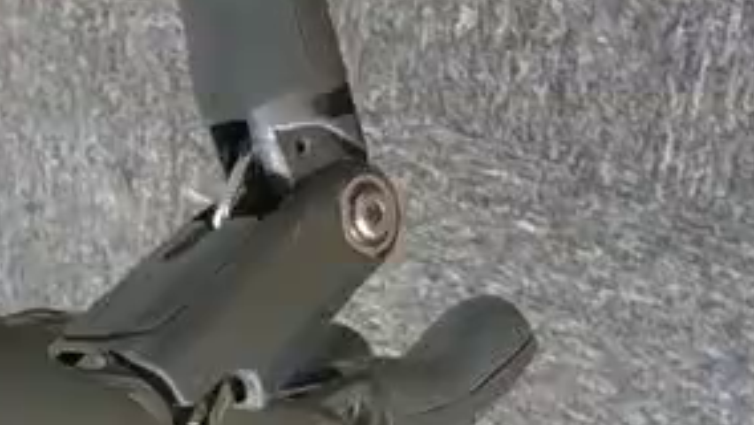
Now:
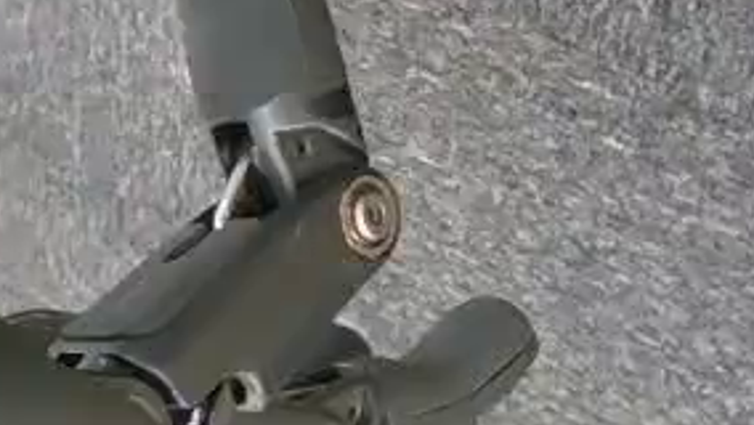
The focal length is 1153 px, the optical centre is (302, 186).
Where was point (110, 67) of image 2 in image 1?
[35, 200]
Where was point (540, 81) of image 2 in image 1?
[452, 173]
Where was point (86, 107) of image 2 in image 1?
[14, 242]
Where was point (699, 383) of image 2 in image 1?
out of view
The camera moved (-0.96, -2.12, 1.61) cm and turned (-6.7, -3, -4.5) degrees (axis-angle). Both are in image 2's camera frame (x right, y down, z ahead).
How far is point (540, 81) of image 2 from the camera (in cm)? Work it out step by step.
Same point in image 1: (452, 173)
Lens distortion: small
Without the rotation = (452, 173) rotated by (6.7, 3, 4.5) degrees = (521, 51)
Parallax in y = 51 - 81 = -30 px
Pixels from centre = 51 - 186 = -135 px
Depth = (focal length · move down - pixels from centre · move ahead) / parallax = (1153 · (-2.12) - (-135) · 1.61) / (-30) = (-2444.36 - (-217.35)) / (-30) = -2227.01 / (-30) = 74.2 cm
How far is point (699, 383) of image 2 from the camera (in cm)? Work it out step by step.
Same point in image 1: out of view, so can't triangulate
Depth by eye ≈ 72.3 cm
